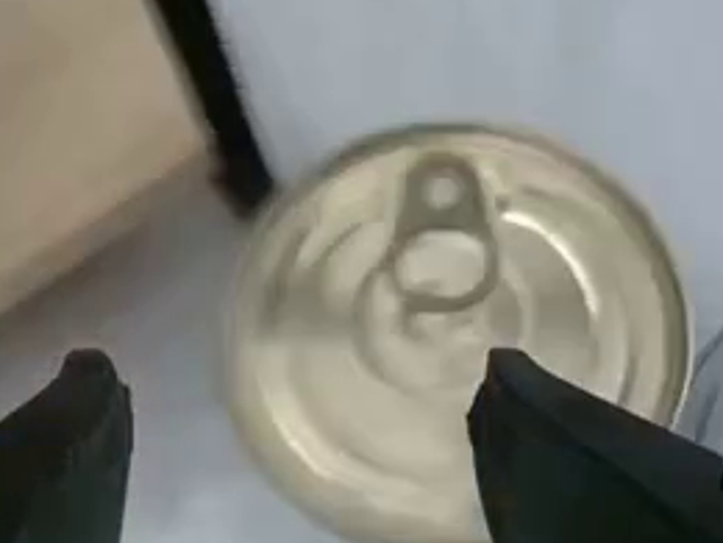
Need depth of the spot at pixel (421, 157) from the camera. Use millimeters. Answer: 174 mm
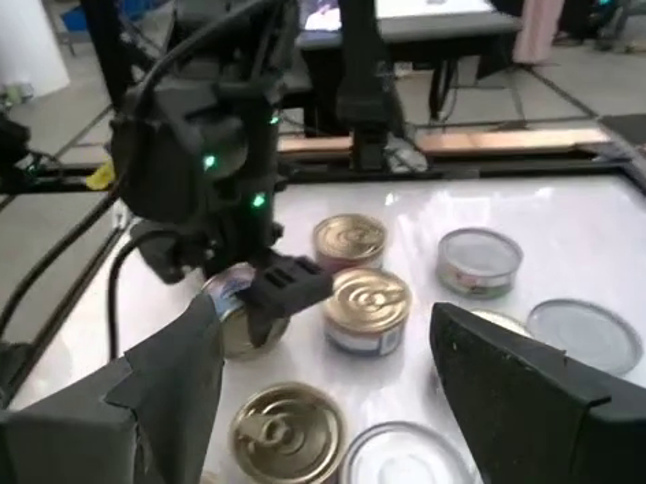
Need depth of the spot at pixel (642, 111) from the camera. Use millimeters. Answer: 2953 mm
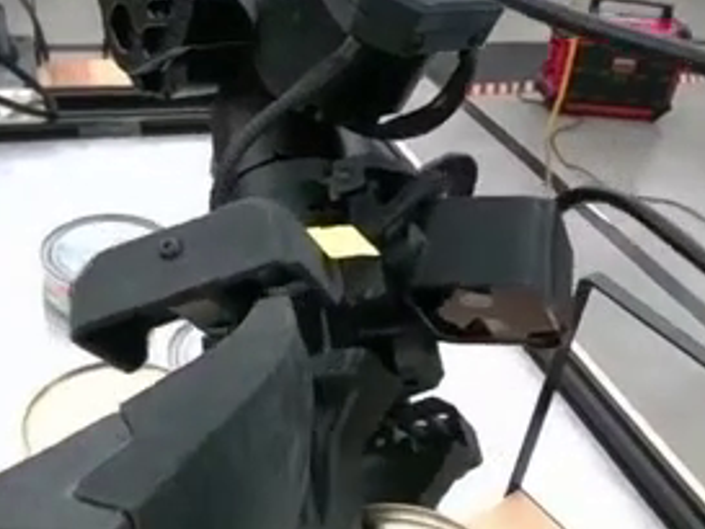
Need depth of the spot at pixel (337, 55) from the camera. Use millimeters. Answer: 250 mm
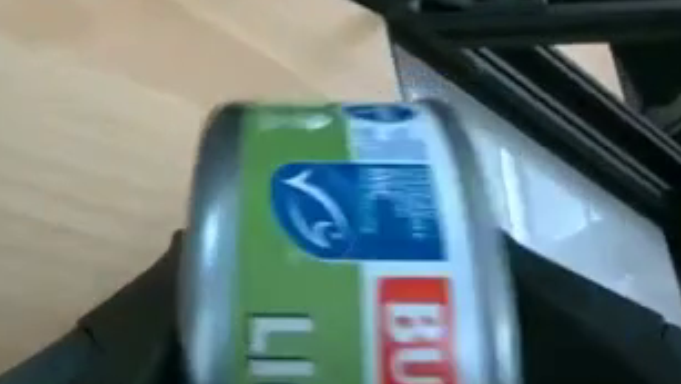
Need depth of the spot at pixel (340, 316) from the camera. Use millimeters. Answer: 74 mm
